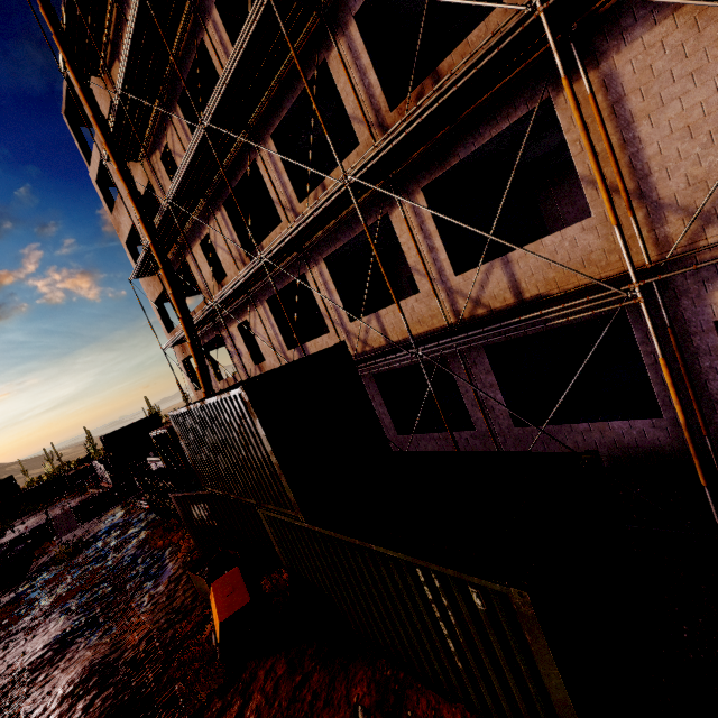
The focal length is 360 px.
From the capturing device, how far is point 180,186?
41.8 ft

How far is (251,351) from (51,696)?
12007 millimetres

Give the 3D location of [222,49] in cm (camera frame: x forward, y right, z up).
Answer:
(1103, -419, 950)

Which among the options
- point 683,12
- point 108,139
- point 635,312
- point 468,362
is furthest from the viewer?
point 108,139

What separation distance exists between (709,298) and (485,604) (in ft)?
19.6

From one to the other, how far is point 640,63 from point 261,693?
12.1 m

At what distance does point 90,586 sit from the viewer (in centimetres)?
1465

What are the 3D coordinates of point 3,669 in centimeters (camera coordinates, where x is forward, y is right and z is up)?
(1088, -1076, -940)

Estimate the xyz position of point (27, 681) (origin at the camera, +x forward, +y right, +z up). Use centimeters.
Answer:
(984, -908, -884)

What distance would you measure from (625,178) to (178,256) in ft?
59.6

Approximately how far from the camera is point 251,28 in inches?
307

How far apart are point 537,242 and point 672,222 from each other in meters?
2.03

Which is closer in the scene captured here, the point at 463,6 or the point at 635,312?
the point at 635,312

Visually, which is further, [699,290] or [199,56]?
[199,56]

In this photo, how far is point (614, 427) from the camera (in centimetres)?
741

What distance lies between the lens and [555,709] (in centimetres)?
355

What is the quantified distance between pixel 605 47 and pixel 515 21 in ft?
6.28

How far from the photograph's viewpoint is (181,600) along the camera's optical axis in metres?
10.6

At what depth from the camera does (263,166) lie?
1166 cm

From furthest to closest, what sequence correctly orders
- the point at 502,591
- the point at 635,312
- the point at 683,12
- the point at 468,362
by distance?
the point at 468,362 > the point at 635,312 > the point at 683,12 > the point at 502,591

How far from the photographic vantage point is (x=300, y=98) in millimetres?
9891

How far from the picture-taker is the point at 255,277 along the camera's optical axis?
41.5 feet

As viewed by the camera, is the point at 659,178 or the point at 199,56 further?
the point at 199,56
